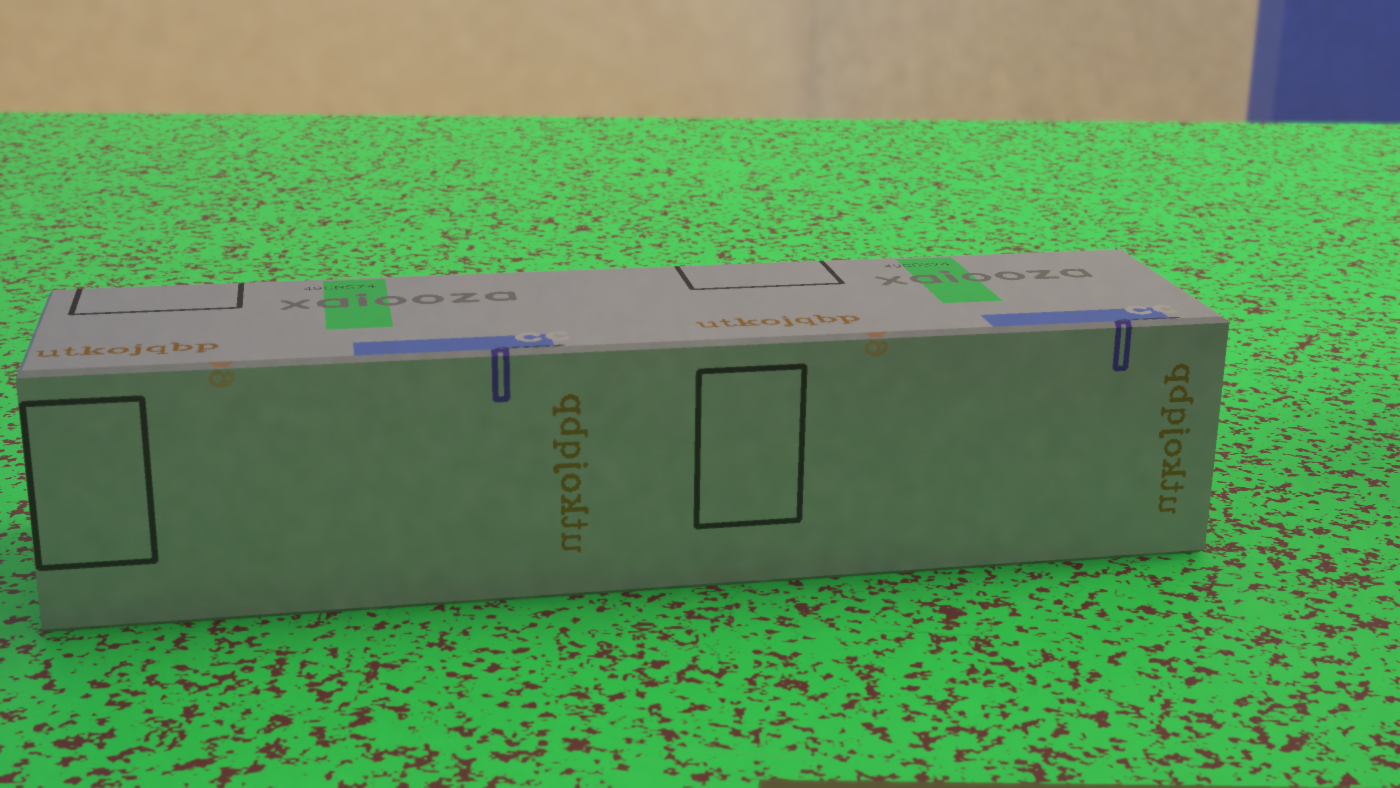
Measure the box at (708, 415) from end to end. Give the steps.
True size ≈ 17.7 cm
Endpoints: (24, 462), (1222, 380)
Apparent size = √((1222 − 24)² + (462 − 380)²) = 1201 px
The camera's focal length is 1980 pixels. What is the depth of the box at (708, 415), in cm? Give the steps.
Distance = focal length × true size / apparent size = 1980 × 17.7 / 1201 = 29.2 cm
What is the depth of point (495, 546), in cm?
29.1
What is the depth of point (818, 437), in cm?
29.5
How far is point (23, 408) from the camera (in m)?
0.271
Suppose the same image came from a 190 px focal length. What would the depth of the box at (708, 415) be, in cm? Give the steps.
Distance = focal length × true size / apparent size = 190 × 17.7 / 1201 = 2.8 cm
